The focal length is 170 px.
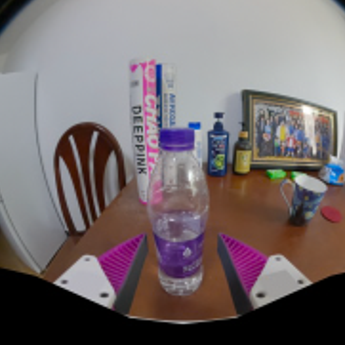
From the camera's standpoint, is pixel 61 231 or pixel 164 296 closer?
pixel 164 296

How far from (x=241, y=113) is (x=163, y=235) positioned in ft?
2.293

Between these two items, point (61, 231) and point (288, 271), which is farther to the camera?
point (61, 231)

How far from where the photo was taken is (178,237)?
147mm

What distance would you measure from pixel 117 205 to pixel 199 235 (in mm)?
359

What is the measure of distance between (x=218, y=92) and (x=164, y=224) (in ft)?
2.252

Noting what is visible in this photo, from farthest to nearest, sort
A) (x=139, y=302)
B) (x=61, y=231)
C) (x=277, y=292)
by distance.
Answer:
1. (x=61, y=231)
2. (x=139, y=302)
3. (x=277, y=292)

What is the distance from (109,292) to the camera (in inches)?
2.48

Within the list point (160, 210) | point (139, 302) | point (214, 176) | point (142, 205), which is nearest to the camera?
point (160, 210)

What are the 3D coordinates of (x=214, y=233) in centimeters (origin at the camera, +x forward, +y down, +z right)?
(33.3, 13.1, 8.8)

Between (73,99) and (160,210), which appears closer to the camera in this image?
(160,210)

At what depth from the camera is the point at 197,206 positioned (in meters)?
0.141

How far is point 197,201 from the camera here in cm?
14.1

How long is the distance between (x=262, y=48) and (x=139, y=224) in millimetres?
893

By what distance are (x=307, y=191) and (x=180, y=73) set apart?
671mm

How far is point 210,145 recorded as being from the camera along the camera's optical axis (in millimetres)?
584

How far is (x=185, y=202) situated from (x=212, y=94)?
668 mm

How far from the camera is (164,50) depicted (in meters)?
0.613

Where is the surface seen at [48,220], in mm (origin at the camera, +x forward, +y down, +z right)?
(988, 370, -986)

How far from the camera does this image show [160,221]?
146 millimetres

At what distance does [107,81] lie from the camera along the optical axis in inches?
27.30

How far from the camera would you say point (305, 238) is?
25.9 cm

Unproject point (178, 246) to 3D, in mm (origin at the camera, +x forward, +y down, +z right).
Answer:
(151, 72, 5)
